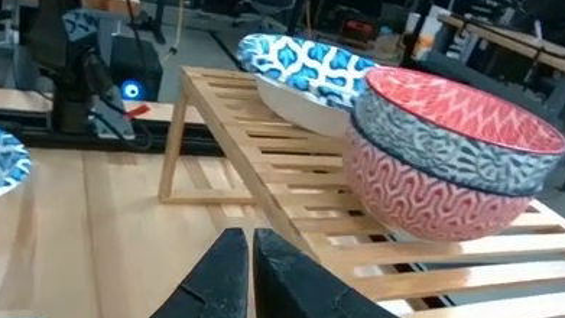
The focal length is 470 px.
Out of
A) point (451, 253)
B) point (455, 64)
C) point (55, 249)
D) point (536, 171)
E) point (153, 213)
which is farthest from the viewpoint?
point (455, 64)

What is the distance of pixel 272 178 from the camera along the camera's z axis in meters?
0.33

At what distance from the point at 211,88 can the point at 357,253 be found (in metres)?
0.25

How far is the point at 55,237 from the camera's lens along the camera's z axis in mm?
450

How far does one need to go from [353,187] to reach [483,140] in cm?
8.3

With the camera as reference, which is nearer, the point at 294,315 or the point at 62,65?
the point at 294,315

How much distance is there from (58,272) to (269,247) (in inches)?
15.25

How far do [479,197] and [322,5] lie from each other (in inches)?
205.94

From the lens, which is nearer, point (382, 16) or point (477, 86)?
point (477, 86)

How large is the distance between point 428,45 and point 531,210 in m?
4.29

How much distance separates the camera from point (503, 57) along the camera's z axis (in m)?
3.64

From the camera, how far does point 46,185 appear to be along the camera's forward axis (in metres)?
0.52

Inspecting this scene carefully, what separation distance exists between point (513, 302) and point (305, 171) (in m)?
0.16

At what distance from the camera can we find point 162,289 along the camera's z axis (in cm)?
43.5

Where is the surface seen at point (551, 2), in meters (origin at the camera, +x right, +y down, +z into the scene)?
(2.054, -1.209, 4.012)

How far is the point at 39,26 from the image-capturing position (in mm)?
526

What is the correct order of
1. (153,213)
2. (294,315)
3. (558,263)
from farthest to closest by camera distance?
(153,213) → (558,263) → (294,315)

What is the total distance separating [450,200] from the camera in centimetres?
26.8

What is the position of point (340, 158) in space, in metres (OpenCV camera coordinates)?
(0.045, 0.000, 0.395)

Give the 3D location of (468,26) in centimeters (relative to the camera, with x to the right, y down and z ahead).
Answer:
(133.0, -95.5, 367.4)

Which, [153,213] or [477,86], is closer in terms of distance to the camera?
[153,213]

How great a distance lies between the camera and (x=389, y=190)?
0.28 m

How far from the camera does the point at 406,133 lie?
0.876 ft
